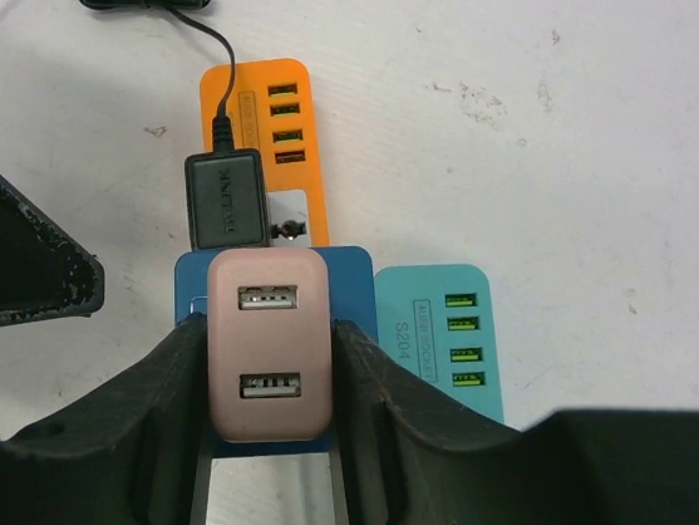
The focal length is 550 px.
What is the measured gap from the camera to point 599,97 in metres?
0.29

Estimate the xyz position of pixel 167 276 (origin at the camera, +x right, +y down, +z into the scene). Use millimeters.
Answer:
(-85, 7, 246)

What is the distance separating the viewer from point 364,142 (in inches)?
10.58

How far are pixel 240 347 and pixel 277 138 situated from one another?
0.469ft

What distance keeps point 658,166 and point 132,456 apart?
0.946 ft

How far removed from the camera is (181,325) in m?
0.13

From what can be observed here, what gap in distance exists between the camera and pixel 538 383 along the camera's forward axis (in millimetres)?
256

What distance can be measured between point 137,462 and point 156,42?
0.26 m

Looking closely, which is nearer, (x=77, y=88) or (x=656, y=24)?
(x=77, y=88)

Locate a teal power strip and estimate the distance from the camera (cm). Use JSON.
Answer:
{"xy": [439, 335], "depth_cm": 22.3}

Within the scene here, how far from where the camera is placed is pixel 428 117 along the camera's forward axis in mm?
275

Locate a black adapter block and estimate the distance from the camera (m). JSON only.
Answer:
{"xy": [225, 199], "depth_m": 0.175}

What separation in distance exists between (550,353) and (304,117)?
6.02 inches

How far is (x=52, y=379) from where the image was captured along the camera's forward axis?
0.23 metres

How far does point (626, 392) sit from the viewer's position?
259mm

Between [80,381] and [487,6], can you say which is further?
[487,6]

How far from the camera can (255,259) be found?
0.11 meters

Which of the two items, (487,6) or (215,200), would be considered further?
(487,6)

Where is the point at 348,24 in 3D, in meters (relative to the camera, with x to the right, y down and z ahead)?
(-0.001, -0.122, 0.280)
